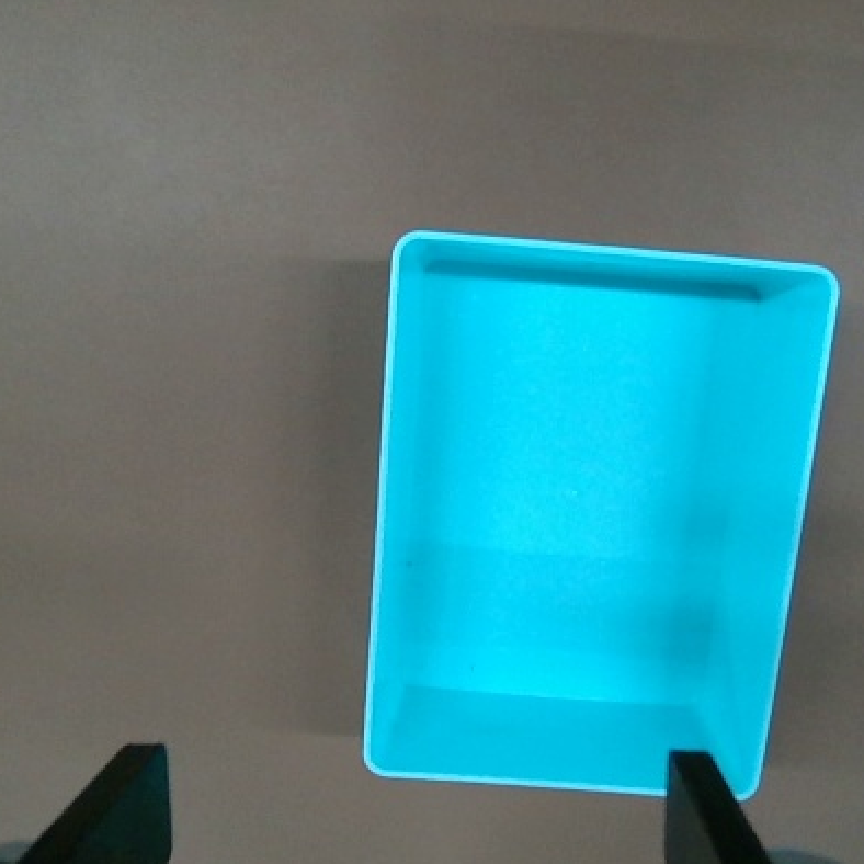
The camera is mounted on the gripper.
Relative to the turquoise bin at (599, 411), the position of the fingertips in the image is lower.
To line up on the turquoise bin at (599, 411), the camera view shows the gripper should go up.
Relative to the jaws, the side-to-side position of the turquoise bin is 9.4 cm right.
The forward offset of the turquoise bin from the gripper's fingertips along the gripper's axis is 41.2 cm.
